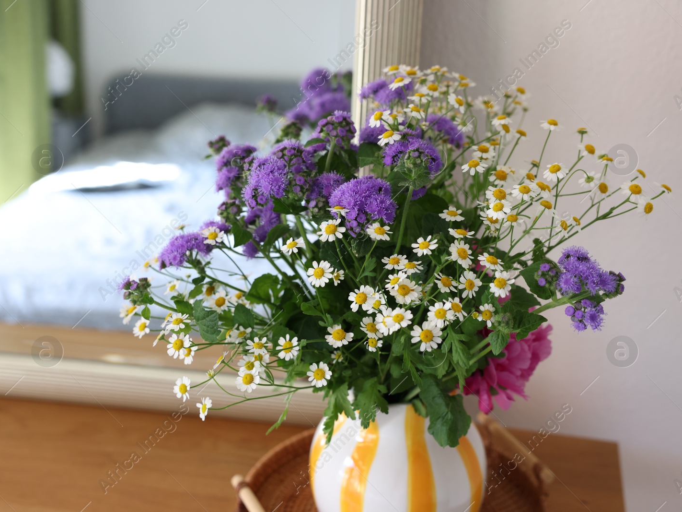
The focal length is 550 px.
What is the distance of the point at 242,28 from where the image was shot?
82 centimetres

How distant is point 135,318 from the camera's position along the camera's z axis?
0.92 meters

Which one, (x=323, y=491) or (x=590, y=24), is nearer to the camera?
(x=323, y=491)

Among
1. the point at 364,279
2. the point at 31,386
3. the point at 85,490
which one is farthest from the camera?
the point at 31,386

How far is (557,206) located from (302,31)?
0.48 meters

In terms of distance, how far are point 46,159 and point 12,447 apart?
45cm

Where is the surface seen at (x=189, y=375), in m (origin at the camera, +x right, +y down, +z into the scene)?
(-0.24, 0.19, 0.88)

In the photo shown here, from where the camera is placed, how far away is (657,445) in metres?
0.95

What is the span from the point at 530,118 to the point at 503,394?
0.45m

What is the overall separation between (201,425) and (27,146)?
530 millimetres

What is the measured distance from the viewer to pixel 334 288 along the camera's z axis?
524 millimetres

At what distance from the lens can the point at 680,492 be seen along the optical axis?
0.94m

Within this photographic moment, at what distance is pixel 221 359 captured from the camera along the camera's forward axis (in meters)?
0.48

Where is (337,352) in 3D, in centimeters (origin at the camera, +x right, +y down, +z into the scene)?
(0, 9, 51)

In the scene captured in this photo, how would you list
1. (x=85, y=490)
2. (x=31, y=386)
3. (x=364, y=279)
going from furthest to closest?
(x=31, y=386), (x=85, y=490), (x=364, y=279)

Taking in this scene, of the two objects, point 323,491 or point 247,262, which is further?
point 247,262

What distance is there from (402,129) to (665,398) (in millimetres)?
744

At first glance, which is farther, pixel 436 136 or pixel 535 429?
pixel 535 429

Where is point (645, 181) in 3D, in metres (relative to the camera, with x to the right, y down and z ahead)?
(0.46, -0.11, 0.84)

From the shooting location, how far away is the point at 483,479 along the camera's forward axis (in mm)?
612

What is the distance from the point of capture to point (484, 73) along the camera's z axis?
0.84m

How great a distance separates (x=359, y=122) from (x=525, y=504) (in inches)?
22.1

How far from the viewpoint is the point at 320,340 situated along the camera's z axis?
1.57 ft
